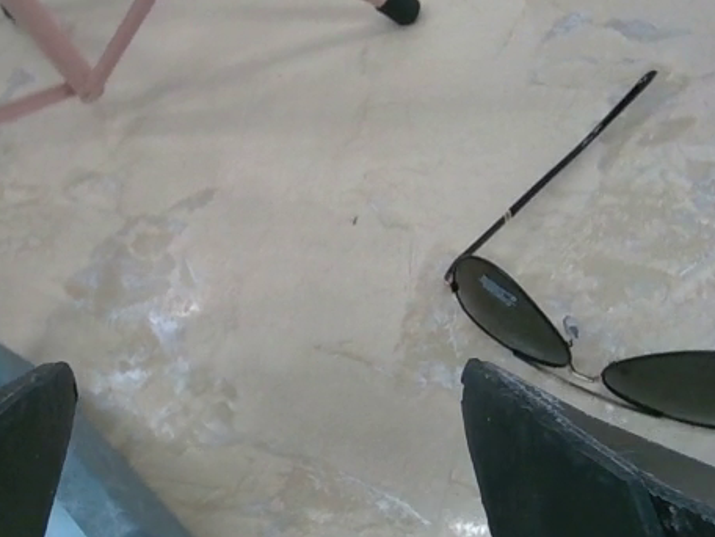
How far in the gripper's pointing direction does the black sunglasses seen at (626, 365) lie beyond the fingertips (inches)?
3.8 in.
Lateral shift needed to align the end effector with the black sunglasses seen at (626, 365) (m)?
Right 0.157 m.
